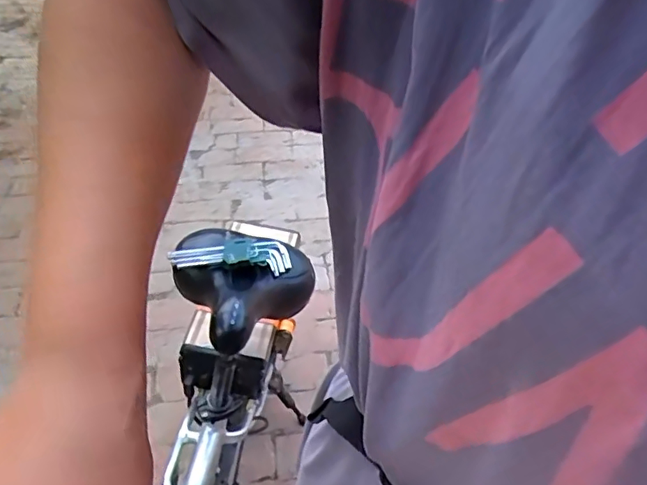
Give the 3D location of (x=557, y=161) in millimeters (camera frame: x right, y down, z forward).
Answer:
(68, -24, 151)

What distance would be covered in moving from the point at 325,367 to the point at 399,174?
4.739 feet

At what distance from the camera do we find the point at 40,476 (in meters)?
0.192

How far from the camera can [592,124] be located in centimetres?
14.7

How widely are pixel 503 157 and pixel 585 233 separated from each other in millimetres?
35

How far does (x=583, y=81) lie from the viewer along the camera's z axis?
0.144m

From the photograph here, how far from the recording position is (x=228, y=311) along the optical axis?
0.703 meters

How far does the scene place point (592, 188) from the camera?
0.150 meters

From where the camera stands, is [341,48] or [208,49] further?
[208,49]

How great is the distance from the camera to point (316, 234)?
210.0cm

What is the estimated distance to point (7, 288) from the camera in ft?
6.366

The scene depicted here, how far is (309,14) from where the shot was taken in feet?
0.739

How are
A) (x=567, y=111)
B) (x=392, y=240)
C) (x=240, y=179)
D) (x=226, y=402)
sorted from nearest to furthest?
(x=567, y=111) → (x=392, y=240) → (x=226, y=402) → (x=240, y=179)

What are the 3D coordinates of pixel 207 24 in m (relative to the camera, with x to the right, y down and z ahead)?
(-0.056, -0.105, 0.256)

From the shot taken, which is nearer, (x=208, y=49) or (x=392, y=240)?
(x=392, y=240)

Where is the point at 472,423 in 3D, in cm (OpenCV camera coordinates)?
(6.2, 7.5, 21.6)

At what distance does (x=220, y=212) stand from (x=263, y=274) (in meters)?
1.398

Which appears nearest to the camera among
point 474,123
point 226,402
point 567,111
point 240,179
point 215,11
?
point 567,111

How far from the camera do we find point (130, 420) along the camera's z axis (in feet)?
0.697

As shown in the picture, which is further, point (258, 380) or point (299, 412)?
point (299, 412)

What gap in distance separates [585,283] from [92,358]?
17.9 cm

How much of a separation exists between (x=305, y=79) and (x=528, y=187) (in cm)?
13.8

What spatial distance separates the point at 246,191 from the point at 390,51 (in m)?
2.043
